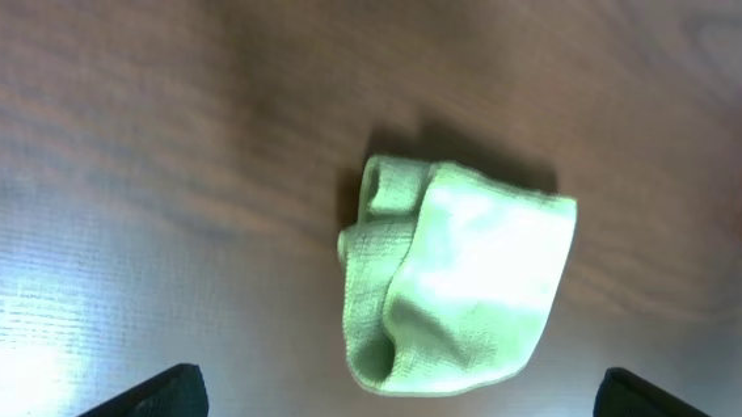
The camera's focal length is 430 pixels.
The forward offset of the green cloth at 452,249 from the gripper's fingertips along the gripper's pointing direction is 13.5 centimeters.
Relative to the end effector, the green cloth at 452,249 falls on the right.
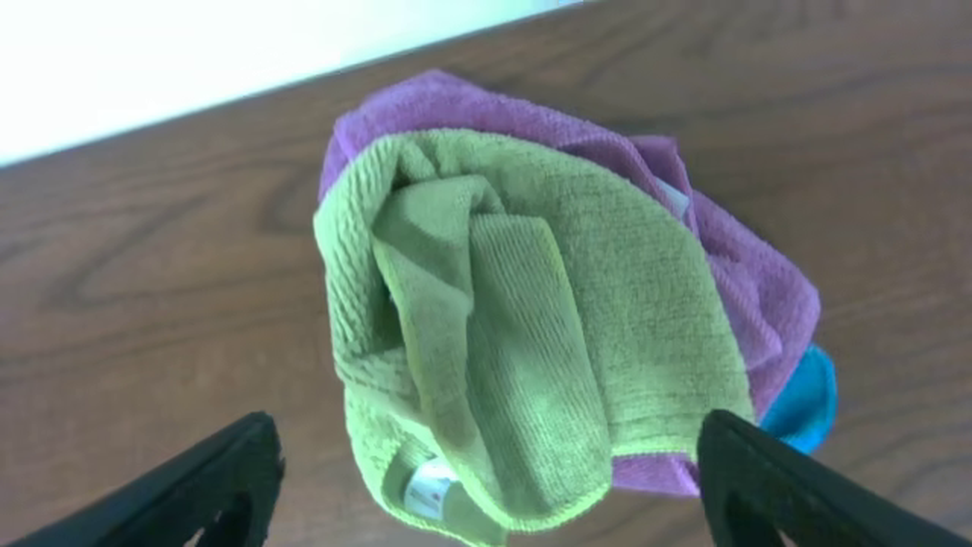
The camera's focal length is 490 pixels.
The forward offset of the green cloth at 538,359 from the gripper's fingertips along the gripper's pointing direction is 7.3 centimeters.
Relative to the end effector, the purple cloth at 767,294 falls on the right.
